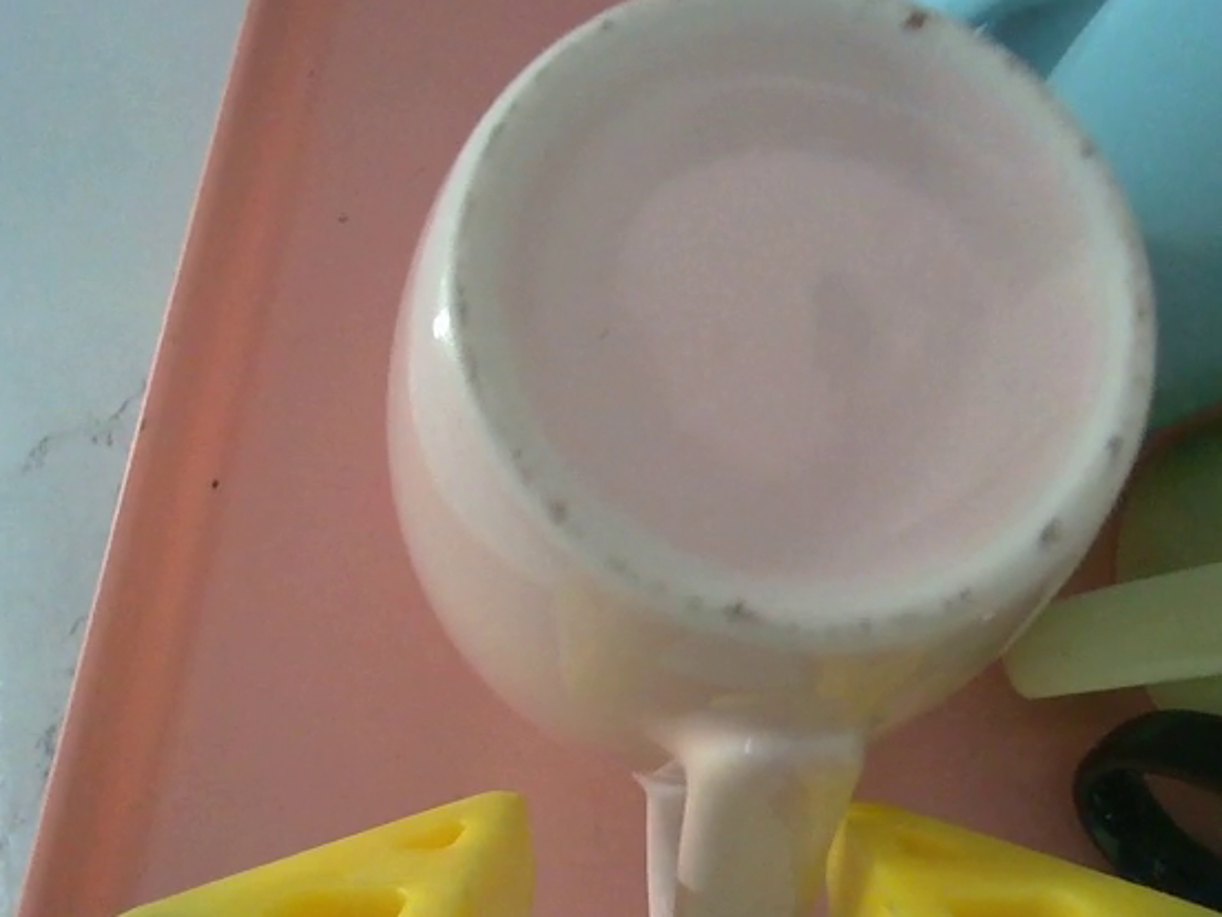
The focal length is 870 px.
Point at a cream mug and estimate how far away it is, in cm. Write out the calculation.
Location: (773, 362)
Opposite edges: (415, 260), (1002, 648)
Span in pixels = sqrt((1002 - 415)^2 + (648 - 260)^2) = 704 px
Physical span: about 5.1 cm
Depth = focal length * physical span / span in pixels = 870 * 5.1 / 704 = 6.3 cm
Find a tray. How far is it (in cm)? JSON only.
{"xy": [275, 701], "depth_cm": 14.8}
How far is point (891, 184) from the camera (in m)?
0.063
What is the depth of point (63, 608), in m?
0.151
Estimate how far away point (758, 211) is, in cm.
6.2
